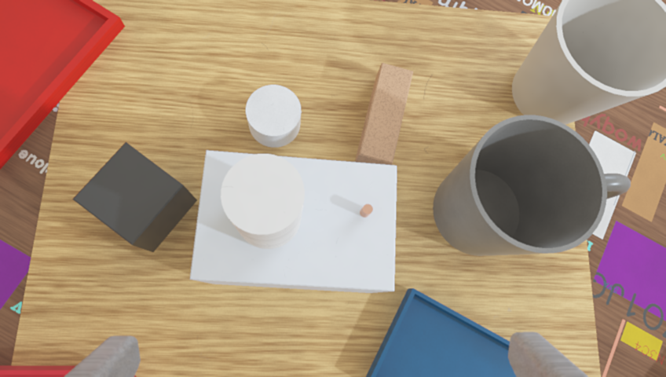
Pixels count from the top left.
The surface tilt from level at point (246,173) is 0 degrees.
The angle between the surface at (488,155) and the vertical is 4 degrees.
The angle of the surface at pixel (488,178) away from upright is 90 degrees.
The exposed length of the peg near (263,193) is 0.050 m.
